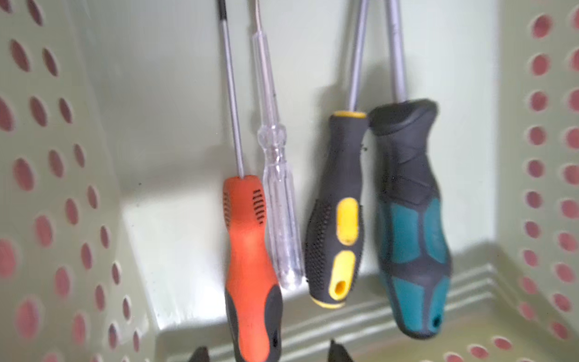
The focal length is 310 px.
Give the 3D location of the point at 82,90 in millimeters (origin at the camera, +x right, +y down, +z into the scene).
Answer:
(-82, -34, 117)

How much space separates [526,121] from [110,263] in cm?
19.3

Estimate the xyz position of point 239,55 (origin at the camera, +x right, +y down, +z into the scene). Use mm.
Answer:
(-22, -51, 133)

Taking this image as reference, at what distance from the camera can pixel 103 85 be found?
12.4 centimetres

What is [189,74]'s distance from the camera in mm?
130

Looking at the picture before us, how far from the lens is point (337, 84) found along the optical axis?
0.475 ft

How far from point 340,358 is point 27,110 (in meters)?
0.109

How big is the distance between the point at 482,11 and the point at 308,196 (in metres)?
0.117

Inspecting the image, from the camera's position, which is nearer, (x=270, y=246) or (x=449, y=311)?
(x=270, y=246)

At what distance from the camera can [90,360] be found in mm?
96

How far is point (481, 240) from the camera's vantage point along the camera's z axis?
7.17 inches

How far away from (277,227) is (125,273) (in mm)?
69

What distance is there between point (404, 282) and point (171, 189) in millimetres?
112

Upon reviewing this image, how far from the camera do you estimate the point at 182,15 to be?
12.5 centimetres

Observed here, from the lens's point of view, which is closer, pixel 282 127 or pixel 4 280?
pixel 4 280

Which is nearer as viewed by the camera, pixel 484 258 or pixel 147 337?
pixel 147 337

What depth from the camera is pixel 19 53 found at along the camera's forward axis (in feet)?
0.281

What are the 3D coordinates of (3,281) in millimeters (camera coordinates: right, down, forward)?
(-66, 22, 69)

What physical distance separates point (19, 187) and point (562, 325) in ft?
0.743

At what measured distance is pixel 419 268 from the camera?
0.460ft

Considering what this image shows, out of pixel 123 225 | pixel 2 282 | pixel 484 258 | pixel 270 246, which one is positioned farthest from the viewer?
pixel 484 258

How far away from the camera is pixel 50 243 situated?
8.6 cm

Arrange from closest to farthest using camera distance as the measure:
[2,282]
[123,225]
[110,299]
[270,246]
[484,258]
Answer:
[2,282]
[110,299]
[123,225]
[270,246]
[484,258]
